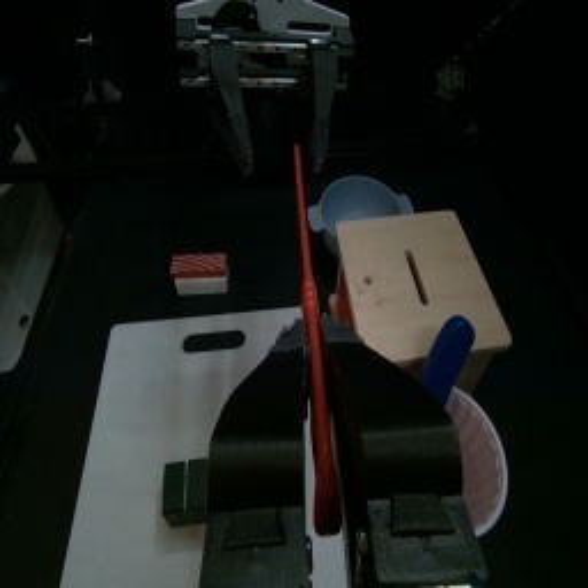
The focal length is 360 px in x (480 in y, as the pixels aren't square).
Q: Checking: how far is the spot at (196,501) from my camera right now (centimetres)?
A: Close to 33.2 cm.
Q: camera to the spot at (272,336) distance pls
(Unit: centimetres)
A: Its depth is about 46.8 cm.
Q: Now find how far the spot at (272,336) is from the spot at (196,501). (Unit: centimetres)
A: I'd say 18.1 cm.
